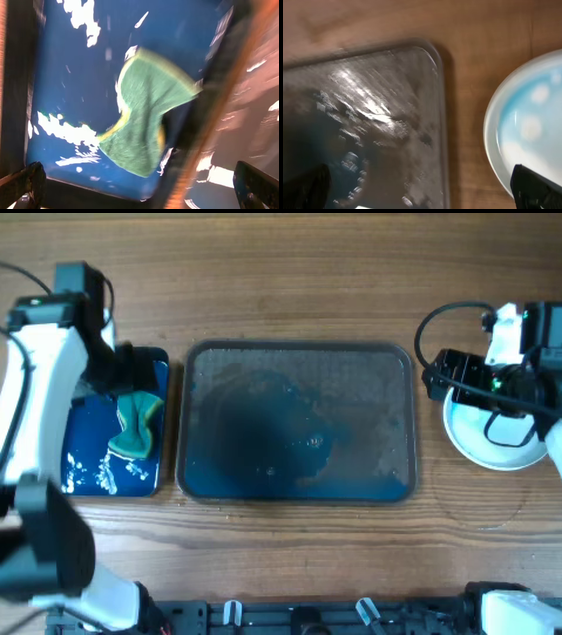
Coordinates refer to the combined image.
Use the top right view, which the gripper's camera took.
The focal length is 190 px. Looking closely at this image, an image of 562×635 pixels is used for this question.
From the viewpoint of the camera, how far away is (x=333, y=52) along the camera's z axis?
33.0 cm

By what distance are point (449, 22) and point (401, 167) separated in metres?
0.22

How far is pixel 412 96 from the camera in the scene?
28.0 cm

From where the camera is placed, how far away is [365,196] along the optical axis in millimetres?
301

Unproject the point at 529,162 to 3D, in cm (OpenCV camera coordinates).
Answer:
(13.0, 7.0, 22.8)

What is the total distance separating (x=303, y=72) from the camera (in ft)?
1.16

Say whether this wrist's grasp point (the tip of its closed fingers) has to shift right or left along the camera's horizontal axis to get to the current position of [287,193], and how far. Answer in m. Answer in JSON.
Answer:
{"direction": "left", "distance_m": 0.046}

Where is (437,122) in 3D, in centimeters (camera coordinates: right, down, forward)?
(2.2, 2.6, 26.6)

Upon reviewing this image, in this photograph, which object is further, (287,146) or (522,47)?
(287,146)

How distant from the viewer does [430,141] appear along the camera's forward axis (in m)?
0.27

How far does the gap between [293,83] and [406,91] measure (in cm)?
24.1

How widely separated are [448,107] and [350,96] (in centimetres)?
16.7

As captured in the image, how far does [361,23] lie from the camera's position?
0.32 meters

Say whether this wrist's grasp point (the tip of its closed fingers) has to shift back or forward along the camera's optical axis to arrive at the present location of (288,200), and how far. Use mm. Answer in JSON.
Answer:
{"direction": "back", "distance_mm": 29}

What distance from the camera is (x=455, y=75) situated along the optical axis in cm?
26.2

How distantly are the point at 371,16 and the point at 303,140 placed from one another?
0.26m

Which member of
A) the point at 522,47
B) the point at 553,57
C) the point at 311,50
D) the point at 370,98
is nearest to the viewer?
the point at 553,57

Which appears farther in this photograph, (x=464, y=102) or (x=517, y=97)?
(x=464, y=102)

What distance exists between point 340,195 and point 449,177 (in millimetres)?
194

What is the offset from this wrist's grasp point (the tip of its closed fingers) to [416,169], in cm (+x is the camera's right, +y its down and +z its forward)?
(-0.8, 6.0, 17.9)

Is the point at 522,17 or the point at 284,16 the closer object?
the point at 522,17

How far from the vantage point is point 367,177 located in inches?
11.84

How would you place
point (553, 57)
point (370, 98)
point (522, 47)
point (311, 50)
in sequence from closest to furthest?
point (553, 57)
point (522, 47)
point (370, 98)
point (311, 50)

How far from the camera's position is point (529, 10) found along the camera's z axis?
0.770ft

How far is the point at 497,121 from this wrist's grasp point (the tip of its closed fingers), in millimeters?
168

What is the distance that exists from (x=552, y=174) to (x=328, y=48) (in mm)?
388

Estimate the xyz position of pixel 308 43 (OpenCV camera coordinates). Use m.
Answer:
(-0.218, -0.116, 0.354)
